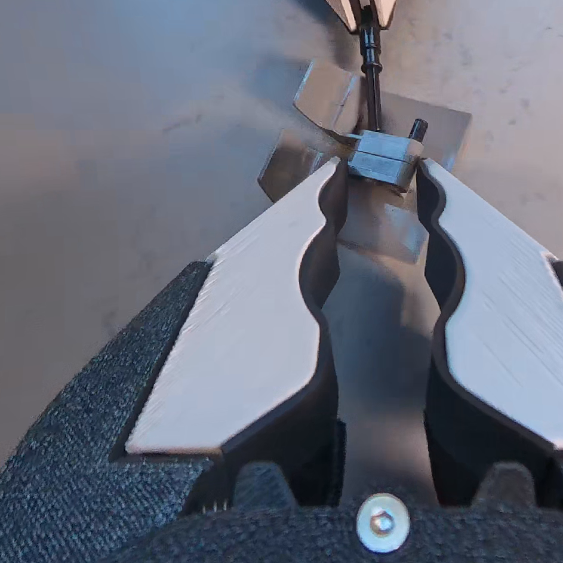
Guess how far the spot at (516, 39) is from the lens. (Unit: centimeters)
Maybe 15.0 centimeters.
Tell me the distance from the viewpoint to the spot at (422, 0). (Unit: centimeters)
Roughly 16.1 centimeters from the viewpoint.
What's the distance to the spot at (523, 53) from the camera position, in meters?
The depth is 0.149 meters.
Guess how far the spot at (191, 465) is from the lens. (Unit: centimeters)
Depth: 6.9 centimeters.
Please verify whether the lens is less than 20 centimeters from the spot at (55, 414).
Yes
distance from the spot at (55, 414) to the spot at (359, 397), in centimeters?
Roughly 9.4 centimeters.
